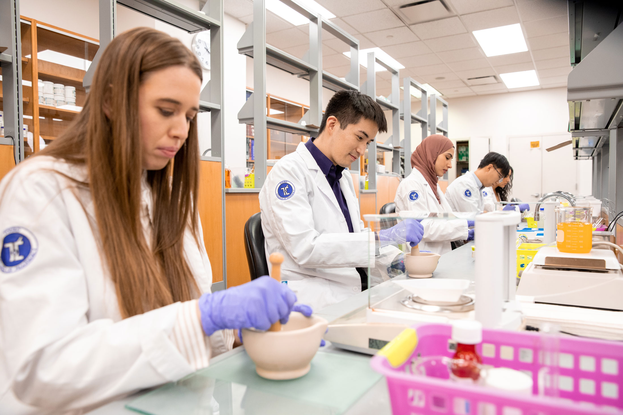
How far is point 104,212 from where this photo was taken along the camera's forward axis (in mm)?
753

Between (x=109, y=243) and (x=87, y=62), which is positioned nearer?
(x=109, y=243)

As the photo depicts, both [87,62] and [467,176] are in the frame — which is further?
[467,176]

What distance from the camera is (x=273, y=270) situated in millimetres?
718

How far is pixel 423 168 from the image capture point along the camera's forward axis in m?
3.14

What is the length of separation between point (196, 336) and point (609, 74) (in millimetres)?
1115

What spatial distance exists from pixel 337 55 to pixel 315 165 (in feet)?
14.6

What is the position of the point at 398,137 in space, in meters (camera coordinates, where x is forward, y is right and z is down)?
(5.02, 1.06, -0.84)

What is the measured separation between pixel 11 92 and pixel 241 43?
1.39 metres

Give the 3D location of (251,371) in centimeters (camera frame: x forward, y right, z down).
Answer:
(69, -10, 27)

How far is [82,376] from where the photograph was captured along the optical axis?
23.7 inches

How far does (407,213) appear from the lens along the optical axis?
1020mm

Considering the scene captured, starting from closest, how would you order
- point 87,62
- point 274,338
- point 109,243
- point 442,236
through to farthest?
point 274,338 < point 109,243 < point 442,236 < point 87,62

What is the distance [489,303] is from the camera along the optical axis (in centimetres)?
69

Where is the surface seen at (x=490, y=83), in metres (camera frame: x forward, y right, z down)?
(7.25, 3.12, -2.17)

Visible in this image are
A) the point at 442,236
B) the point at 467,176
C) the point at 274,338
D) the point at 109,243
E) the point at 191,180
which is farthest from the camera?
the point at 467,176

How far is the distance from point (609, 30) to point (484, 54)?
499 cm

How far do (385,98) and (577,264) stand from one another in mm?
3761

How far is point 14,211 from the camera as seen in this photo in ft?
2.12

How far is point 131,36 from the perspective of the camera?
2.56ft

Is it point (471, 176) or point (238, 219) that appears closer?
point (238, 219)

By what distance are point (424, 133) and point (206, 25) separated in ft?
13.8

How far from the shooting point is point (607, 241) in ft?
5.42
